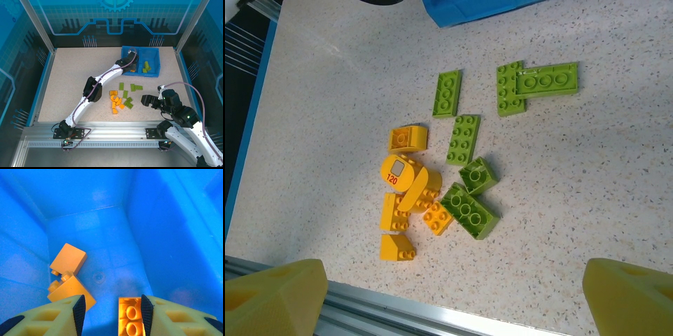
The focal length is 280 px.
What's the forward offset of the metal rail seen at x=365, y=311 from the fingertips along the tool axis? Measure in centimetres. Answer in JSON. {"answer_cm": 19}
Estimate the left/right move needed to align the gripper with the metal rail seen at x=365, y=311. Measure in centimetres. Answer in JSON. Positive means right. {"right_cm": -12}
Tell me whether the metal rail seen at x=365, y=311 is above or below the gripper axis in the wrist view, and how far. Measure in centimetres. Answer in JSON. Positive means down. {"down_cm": 27}
